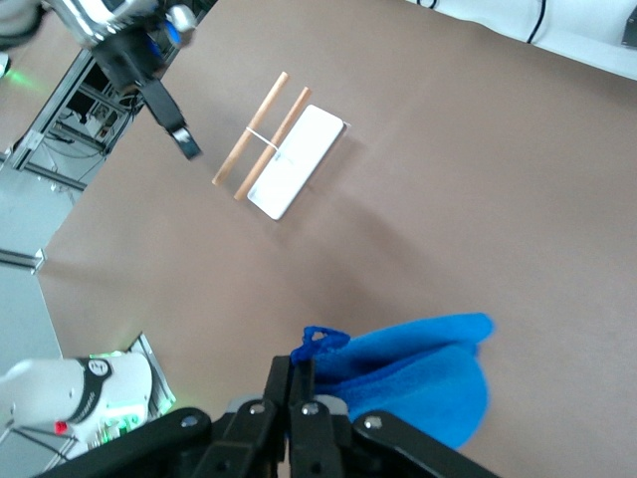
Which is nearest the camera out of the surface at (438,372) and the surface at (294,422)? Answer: The surface at (294,422) is the nearer one.
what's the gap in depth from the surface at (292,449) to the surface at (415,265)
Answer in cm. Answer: 52.3 centimetres.
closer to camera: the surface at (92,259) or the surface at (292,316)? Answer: The surface at (292,316) is the nearer one.
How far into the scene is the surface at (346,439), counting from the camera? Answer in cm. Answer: Its depth is about 11.0 centimetres.
